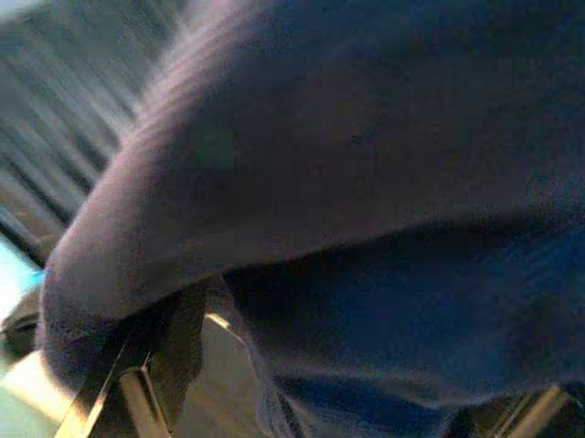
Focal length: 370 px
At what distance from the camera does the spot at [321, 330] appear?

0.067m

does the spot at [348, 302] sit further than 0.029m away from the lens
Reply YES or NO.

YES

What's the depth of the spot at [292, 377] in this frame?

0.071m

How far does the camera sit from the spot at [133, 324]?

0.068m

